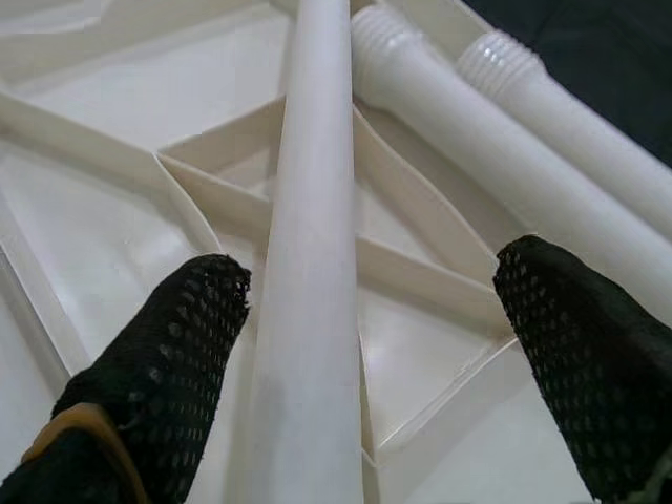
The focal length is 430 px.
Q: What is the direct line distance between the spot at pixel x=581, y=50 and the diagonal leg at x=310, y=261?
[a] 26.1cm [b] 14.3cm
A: a
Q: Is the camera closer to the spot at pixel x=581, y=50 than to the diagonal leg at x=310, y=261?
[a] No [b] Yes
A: a
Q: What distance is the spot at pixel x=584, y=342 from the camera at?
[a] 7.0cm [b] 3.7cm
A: a
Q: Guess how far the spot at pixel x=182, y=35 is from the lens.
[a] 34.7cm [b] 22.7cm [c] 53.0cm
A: b
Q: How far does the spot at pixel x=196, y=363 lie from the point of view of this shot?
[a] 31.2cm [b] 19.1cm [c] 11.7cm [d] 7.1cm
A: d
